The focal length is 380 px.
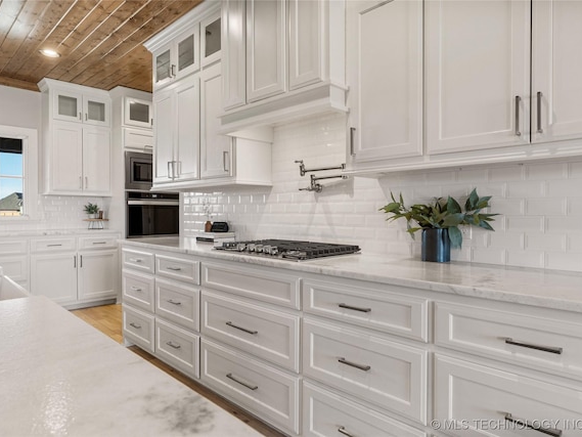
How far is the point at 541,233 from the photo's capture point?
5.61 feet

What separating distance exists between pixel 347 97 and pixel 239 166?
102cm

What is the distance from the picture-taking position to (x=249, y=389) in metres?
2.14

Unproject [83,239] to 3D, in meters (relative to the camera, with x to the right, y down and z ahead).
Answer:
(-2.60, 0.27, 4.79)

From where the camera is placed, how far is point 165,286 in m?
2.83

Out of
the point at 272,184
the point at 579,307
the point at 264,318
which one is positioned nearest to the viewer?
the point at 579,307

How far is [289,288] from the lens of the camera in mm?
1897

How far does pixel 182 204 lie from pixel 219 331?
74.4 inches

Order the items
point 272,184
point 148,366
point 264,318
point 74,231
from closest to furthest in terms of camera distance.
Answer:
point 148,366 < point 264,318 < point 272,184 < point 74,231

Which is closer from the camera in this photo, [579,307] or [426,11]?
[579,307]

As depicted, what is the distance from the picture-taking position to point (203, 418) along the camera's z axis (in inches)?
17.8

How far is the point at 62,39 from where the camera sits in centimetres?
355

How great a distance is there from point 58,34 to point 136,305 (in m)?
2.52

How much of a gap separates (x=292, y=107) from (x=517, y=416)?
1768 millimetres

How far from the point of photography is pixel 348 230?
2.46 metres

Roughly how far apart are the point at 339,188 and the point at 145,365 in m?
2.03

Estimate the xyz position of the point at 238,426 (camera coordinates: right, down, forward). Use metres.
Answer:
(-0.06, 0.24, 0.44)

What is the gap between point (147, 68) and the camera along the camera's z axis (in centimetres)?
430

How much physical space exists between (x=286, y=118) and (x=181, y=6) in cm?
160

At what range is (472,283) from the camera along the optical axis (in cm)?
135

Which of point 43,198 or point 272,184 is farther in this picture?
point 43,198

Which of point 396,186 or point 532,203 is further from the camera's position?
point 396,186

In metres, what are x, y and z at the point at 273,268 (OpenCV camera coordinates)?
(-0.09, 0.26, 1.98)
